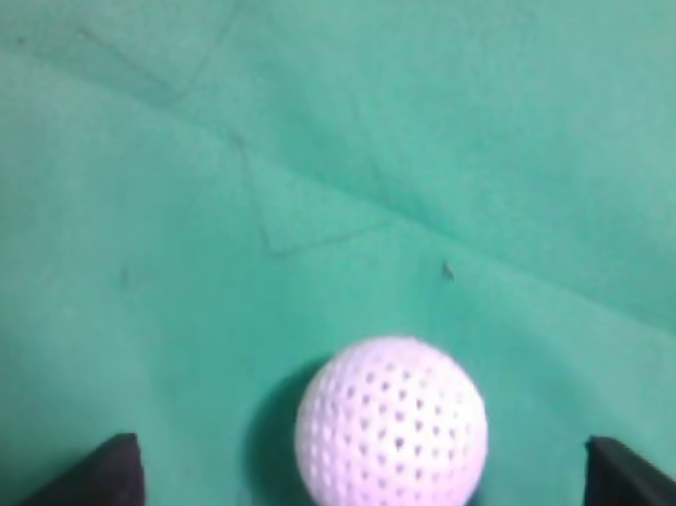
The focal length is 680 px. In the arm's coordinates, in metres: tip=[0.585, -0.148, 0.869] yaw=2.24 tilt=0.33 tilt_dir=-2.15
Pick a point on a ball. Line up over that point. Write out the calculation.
Ball: pixel (393, 437)
Spot straight below the gripper: (365, 402)
Error right in the picture ~ 0.006 m
Error up in the picture ~ -0.007 m
Picture right, in the arm's axes = (cos(yaw), sin(yaw)) = (cos(2.24), sin(2.24)) = (-0.620, 0.784)
Picture up, in the arm's axes = (-sin(yaw), cos(yaw)) = (-0.784, -0.620)
Move = error right * picture right + error up * picture up = 0.006 * (-0.620, 0.784) + (-0.007) * (-0.784, -0.620) = (0.002, 0.009) m
Target = tip + move = (0.585, -0.148) + (0.002, 0.009) = (0.587, -0.139) m
Distance to move = sqrt(0.002**2 + 0.009**2) = 0.009 m
Lined up before the move (within 0.02 m)? 0.009 < 0.02, so yes
